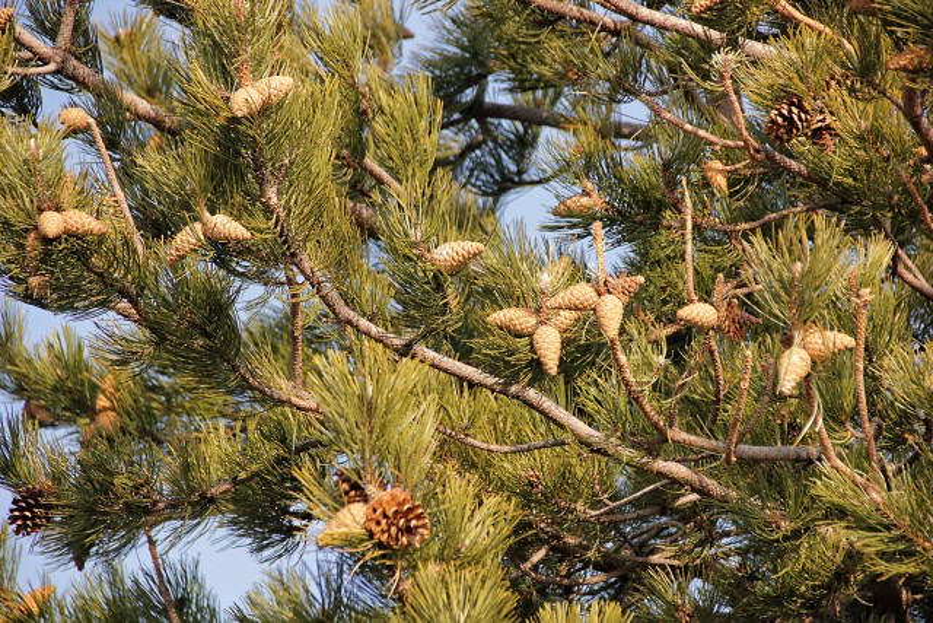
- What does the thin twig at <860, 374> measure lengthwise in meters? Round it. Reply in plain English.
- Somewhere around 0.2 meters.
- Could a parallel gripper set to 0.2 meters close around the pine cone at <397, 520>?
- Yes.
